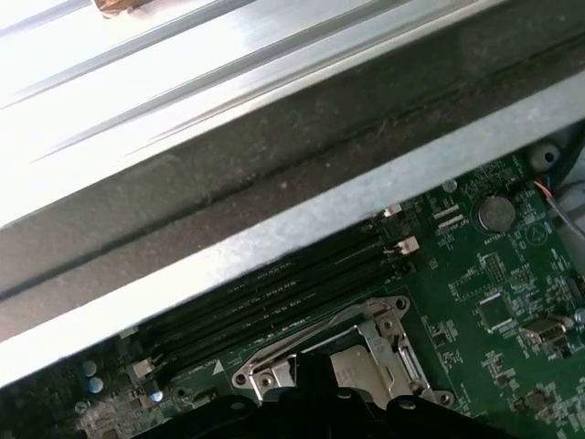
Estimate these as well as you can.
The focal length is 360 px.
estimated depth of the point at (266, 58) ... 22.1 centimetres
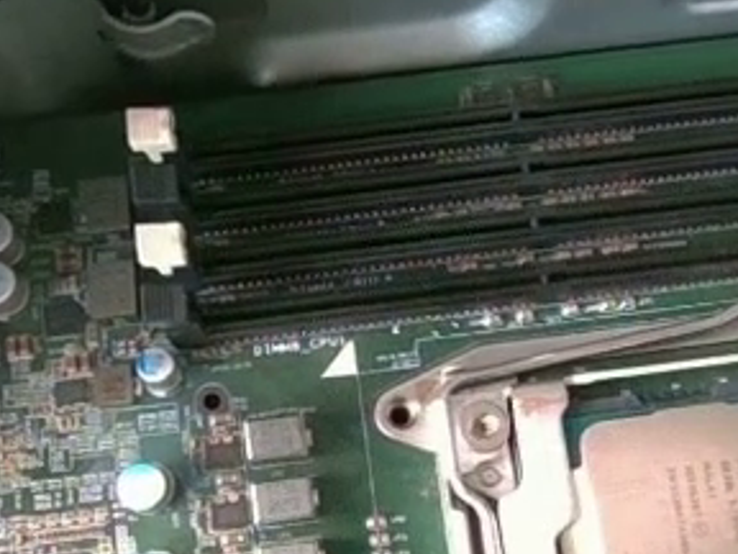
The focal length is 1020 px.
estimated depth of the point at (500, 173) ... 18.4 centimetres
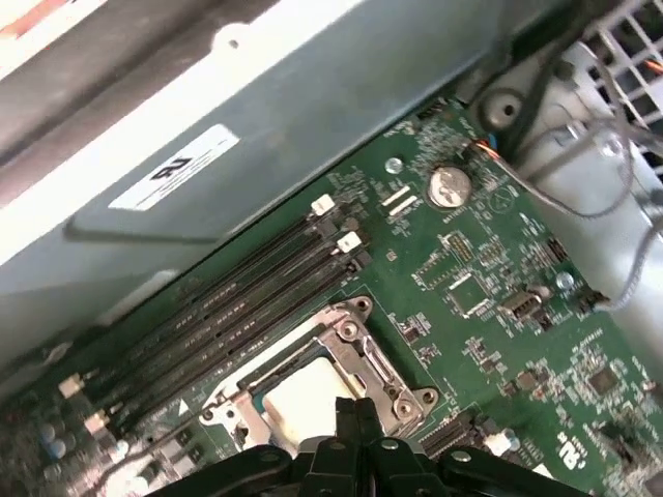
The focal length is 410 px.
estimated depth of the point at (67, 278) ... 11.2 centimetres
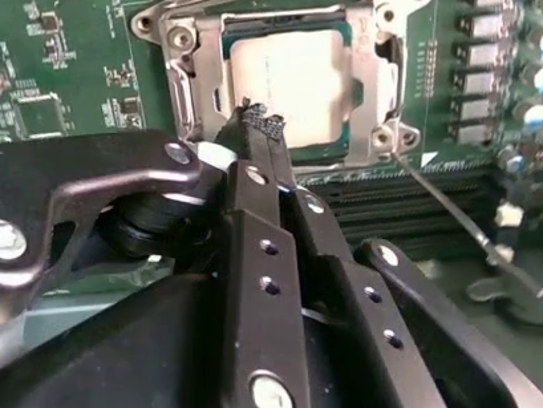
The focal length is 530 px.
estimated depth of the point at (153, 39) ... 17.6 centimetres
